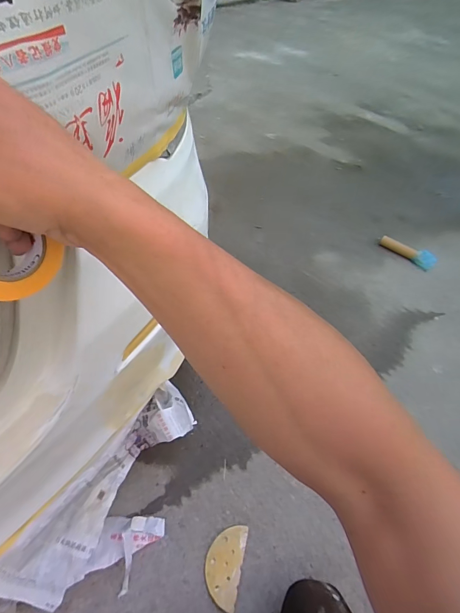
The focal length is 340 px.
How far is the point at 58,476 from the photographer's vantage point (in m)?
0.468

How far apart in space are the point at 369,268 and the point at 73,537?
1.175m

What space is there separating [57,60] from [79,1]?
38 millimetres

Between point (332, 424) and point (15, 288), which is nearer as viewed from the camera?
point (332, 424)

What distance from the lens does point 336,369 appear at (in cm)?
17.9

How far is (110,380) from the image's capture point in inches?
16.49

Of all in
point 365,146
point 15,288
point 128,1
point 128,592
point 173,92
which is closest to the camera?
point 15,288

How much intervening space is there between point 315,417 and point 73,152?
18.3 centimetres

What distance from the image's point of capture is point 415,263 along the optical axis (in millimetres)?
1166

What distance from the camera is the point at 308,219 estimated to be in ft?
4.712

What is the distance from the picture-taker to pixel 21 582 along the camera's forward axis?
18.31 inches

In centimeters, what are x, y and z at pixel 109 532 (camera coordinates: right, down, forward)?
(-24.9, 46.8, 70.0)

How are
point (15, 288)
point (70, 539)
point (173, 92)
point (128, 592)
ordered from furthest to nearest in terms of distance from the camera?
point (128, 592) > point (70, 539) > point (173, 92) > point (15, 288)

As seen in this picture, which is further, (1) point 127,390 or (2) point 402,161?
(2) point 402,161

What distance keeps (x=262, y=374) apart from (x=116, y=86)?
238 millimetres

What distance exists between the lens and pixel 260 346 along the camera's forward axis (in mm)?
180

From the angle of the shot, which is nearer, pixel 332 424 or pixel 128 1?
pixel 332 424

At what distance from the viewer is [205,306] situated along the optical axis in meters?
0.179

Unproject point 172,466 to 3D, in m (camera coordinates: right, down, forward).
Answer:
(-0.138, 0.382, 0.810)

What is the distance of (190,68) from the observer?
13.78 inches

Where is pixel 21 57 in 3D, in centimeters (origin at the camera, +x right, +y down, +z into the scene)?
(-11.7, -14.0, 19.0)

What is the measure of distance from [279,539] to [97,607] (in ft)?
1.246

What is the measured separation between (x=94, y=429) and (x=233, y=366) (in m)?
0.380
